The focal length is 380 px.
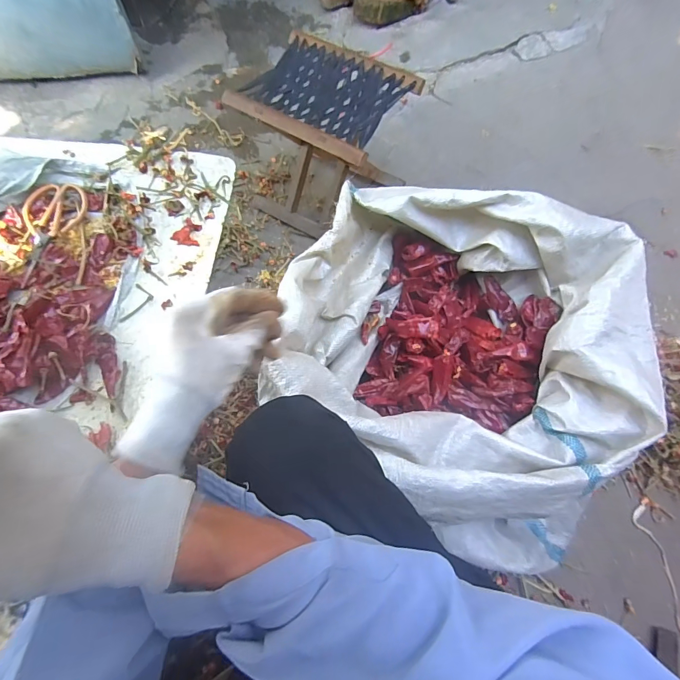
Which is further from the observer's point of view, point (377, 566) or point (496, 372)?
point (496, 372)

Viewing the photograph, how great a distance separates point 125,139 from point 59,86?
1.061 feet

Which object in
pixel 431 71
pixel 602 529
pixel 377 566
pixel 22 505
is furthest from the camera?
pixel 431 71

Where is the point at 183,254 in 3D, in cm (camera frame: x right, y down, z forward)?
(-25.0, -13.6, 60.4)

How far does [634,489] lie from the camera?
74.4 centimetres

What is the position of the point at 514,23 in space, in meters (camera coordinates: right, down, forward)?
(0.590, -1.069, 1.281)

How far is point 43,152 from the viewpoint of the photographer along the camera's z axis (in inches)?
24.65

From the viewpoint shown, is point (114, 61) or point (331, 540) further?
point (114, 61)

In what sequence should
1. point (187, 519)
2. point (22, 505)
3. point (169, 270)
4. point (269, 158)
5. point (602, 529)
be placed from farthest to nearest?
point (269, 158) > point (602, 529) > point (169, 270) > point (187, 519) > point (22, 505)

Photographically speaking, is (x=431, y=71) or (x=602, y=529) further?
(x=431, y=71)

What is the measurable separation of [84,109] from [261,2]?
0.746m

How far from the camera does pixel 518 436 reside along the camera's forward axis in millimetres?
560

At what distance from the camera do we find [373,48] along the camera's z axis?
1234 mm

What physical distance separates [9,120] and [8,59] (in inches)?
6.37

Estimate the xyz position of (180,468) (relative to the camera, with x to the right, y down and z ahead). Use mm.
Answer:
(-122, 98, 291)

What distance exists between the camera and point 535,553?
0.588m

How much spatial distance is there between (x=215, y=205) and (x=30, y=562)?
22.59 inches

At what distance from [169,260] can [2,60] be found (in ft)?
3.450

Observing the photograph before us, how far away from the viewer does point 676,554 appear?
0.706m

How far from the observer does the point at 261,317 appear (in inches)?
13.02

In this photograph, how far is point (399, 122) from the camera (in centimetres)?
113.1

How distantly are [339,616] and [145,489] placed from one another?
14.1 cm

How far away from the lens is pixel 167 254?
0.599 meters
